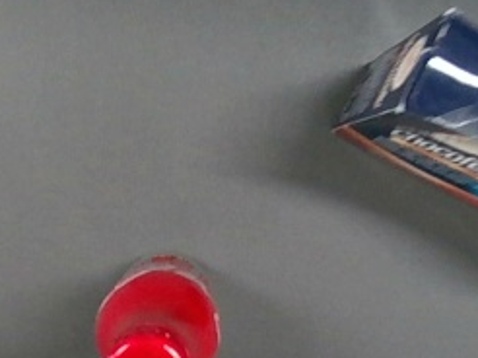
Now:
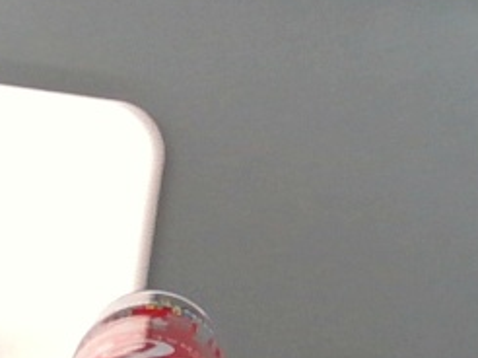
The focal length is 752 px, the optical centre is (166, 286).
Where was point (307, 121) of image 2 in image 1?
out of view
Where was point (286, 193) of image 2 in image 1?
out of view
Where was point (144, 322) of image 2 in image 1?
out of view
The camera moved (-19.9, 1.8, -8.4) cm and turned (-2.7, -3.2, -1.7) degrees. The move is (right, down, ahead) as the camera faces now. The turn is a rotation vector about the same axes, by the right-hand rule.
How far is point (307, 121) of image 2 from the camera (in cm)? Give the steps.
Match in image 1: out of view, so can't triangulate
Depth ≈ 50.3 cm
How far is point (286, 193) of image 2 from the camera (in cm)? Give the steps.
Match in image 1: out of view, so can't triangulate
Depth ≈ 51.2 cm
